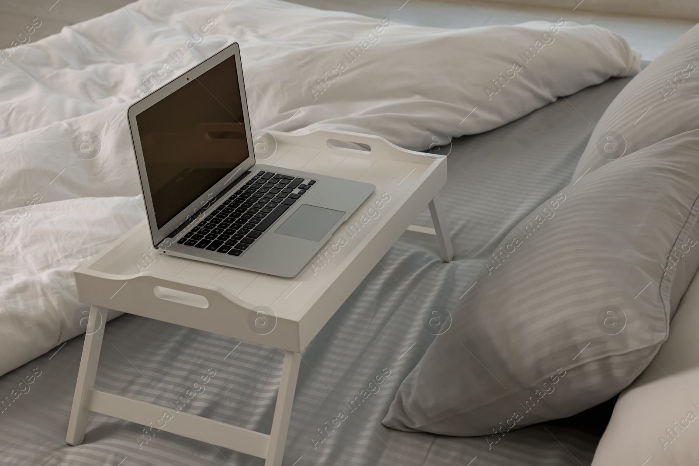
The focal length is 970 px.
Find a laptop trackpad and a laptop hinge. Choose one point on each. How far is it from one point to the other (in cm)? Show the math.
Laptop trackpad: pixel (309, 222), depth ~ 145.4 cm
Laptop hinge: pixel (203, 209), depth ~ 147.6 cm
Difference across the image ~ 16.5 cm
Depth difference = 147.6 - 145.4 = 2.2 cm
Distance = sqrt(difference across the image**2 + depth difference**2) = sqrt(16.5**2 + 2.2**2) = 16.6 cm
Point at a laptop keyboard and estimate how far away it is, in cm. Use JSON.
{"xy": [247, 214], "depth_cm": 147.2}
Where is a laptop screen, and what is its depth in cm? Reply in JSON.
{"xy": [193, 139], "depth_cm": 142.7}
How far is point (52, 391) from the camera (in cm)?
148.7
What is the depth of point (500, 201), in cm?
190.8
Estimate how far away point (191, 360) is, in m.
1.55
